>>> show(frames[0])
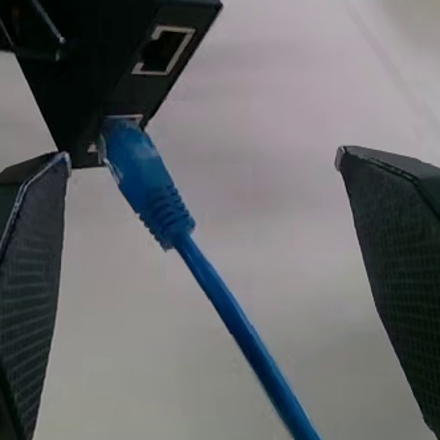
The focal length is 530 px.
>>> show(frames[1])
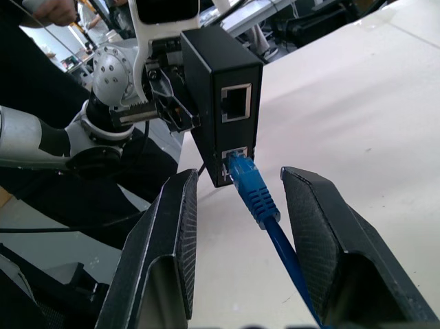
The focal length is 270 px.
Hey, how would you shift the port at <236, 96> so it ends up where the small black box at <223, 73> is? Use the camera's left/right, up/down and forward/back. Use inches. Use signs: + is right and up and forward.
[-0.2, +0.2, -0.3]
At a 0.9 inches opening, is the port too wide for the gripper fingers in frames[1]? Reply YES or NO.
NO.
